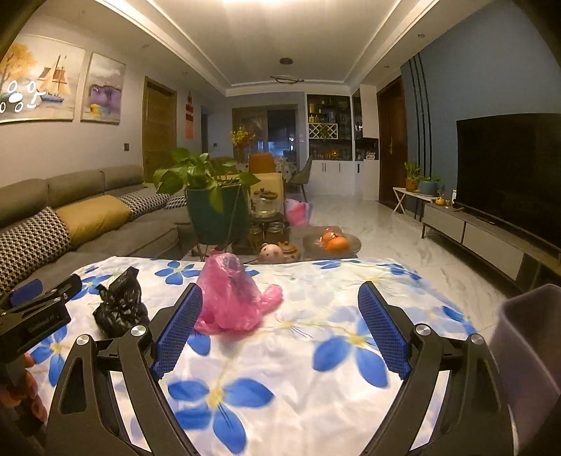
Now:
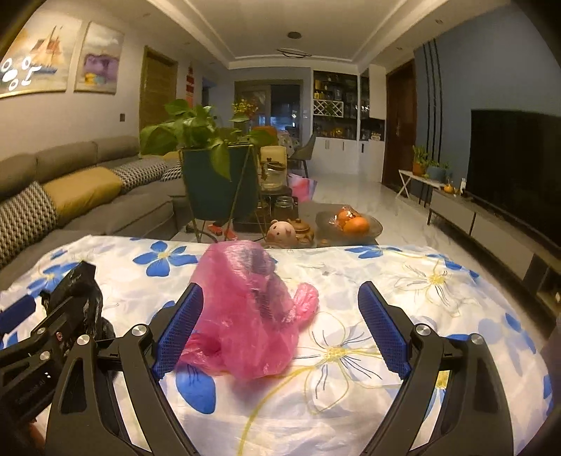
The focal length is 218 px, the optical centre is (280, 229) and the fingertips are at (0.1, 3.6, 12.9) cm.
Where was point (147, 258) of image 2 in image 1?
[165, 272]
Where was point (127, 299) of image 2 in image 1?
[152, 298]
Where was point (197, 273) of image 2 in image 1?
[199, 278]
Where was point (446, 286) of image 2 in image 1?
[380, 285]
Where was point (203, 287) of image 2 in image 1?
[203, 288]
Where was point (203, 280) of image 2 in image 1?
[203, 283]
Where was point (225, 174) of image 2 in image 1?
[220, 209]
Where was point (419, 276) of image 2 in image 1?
[360, 279]
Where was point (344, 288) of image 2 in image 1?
[302, 288]
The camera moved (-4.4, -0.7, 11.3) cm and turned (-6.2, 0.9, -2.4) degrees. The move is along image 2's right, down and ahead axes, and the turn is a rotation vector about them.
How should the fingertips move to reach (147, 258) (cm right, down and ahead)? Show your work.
Match in image 1: (165, 272)
Lens distortion: too large to triangulate
Estimated depth ≈ 26.6 cm
Right of the camera ≈ -19.0 cm
Down from the camera ≈ 4.1 cm
Offset = (right, down, depth) - fingertips = (-19.0, 4.1, 26.6) - (0.1, 3.6, 12.9) = (-19.1, 0.5, 13.7) cm
Would the fingertips close on that exact spot? no
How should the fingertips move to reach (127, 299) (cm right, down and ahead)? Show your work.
Match in image 1: (152, 298)
Lens distortion: large, but it has little effect on this depth
With the camera's turn undone = (152, 298) rotated by (6.2, -0.9, 2.4) degrees = (149, 268)
Shift in y = 268 - 299 = -31 px
Pixels from centre = 268 - 229 = 39 px
Depth = (focal length * move down - pixels from centre * move ahead) / shift = (218 * (-0.7) - 39 * 11.3) / (-31) = (-152.6 - 440.7) / (-31) = -593.3 / (-31) = 19.1 cm
Right of the camera ≈ -17.3 cm
Down from the camera ≈ 7.9 cm
Offset = (right, down, depth) - fingertips = (-17.3, 7.9, 19.1) - (0.1, 3.6, 12.9) = (-17.4, 4.3, 6.2) cm
Would the fingertips close on that exact spot? no
